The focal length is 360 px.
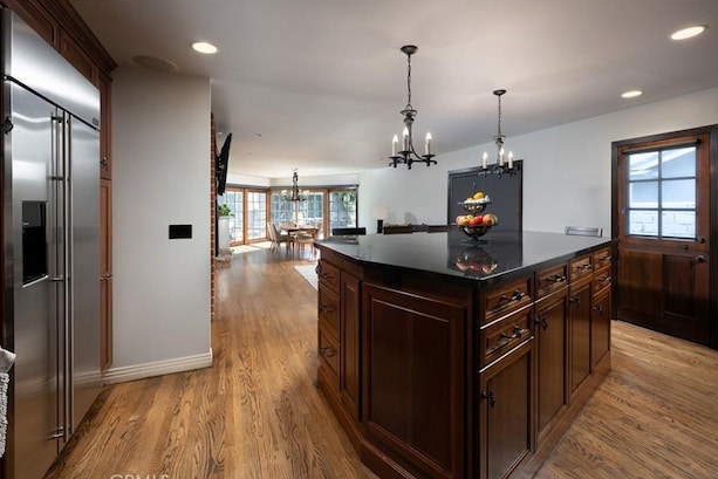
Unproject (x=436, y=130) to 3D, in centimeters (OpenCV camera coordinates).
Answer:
(107, -151, 503)

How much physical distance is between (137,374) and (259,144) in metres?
4.20

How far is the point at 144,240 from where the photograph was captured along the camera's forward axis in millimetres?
2621

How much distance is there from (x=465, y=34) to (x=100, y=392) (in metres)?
3.30

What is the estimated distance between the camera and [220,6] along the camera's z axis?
189 centimetres

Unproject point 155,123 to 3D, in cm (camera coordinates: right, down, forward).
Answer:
(-148, -84, 260)

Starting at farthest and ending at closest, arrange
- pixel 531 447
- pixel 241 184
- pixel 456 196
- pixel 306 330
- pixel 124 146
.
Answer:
1. pixel 241 184
2. pixel 456 196
3. pixel 306 330
4. pixel 124 146
5. pixel 531 447

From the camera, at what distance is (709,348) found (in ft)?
10.8

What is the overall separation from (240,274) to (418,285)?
5870 mm

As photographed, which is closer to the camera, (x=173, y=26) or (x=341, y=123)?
(x=173, y=26)

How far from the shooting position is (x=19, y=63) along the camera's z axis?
1314 mm

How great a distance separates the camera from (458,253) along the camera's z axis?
1991mm

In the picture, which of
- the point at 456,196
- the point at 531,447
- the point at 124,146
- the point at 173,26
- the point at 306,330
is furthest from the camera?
the point at 456,196

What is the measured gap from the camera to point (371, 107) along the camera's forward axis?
387 cm

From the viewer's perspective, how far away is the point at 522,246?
230 centimetres

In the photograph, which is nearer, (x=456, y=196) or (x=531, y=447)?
(x=531, y=447)

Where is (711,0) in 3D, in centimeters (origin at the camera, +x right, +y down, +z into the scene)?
(187, -127, 194)

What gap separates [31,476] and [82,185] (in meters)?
1.28

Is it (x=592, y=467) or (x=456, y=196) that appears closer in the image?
(x=592, y=467)

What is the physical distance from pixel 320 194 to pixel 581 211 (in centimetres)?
837

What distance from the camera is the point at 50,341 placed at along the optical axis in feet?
5.05

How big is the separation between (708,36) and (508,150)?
320 cm

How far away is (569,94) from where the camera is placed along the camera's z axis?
345cm
